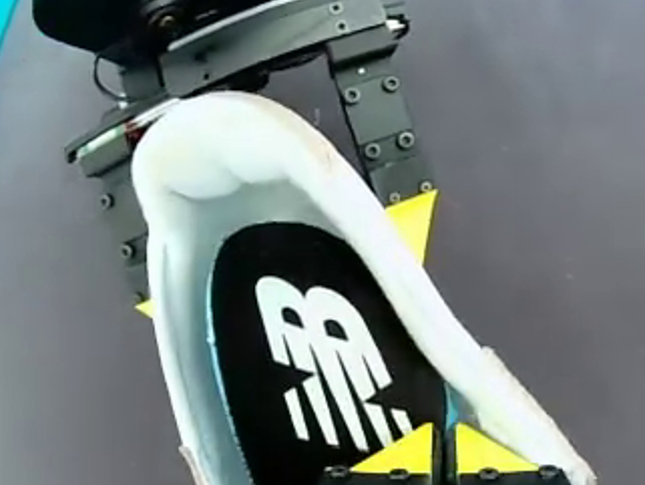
The depth of the point at (489, 280) exceeds that of the insole at (308, 355) by 2.9 in.
In camera coordinates, the point at (637, 174) has a depth of 7.5 in.
Of the point at (350, 101) and the point at (256, 147), the one farther from the camera is the point at (350, 101).
Between the point at (201, 91) and the point at (599, 282), the one lying at greater depth is the point at (599, 282).
